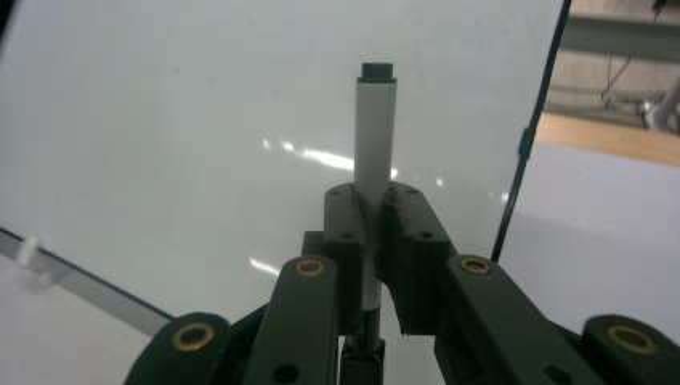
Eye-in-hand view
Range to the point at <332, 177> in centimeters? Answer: 18.2 cm
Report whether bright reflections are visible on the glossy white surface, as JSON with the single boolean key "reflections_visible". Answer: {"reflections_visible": true}
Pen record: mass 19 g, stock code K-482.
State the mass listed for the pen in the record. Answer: The pen's listed mass is 19 g.
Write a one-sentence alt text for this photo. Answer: A black robotic gripper holds a marker upright between its jaws in front of a whiteboard.
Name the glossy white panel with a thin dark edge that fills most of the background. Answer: A whiteboard
